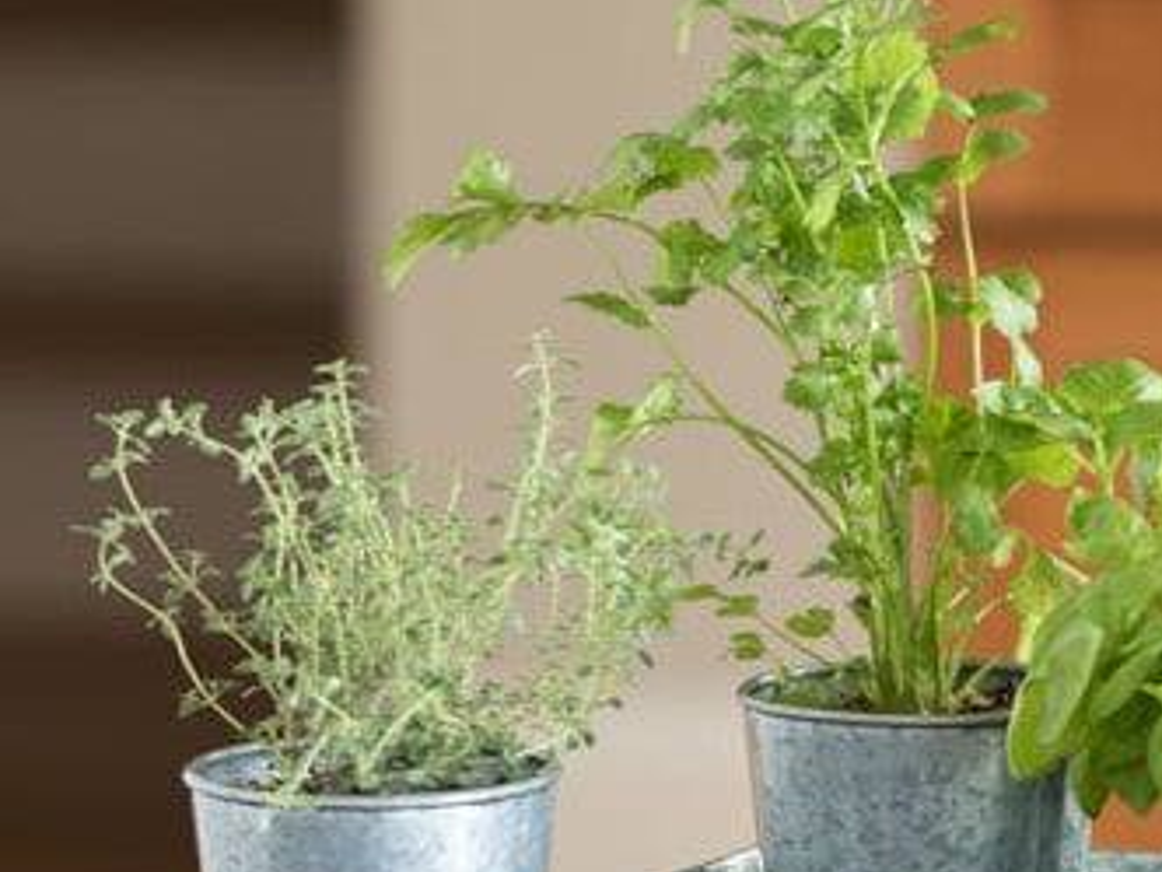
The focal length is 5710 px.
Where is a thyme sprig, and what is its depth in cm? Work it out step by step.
Location: (393, 593)
Opposite edges: (99, 551), (666, 621)
Apparent size = sqrt((666 - 99)**2 + (621 - 551)**2) = 571 px
Physical size ~ 17.4 cm
Distance = focal length * physical size / apparent size = 5710 * 17.4 / 571 = 174.0 cm
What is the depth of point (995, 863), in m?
1.836
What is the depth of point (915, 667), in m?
1.849
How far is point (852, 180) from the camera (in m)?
1.780
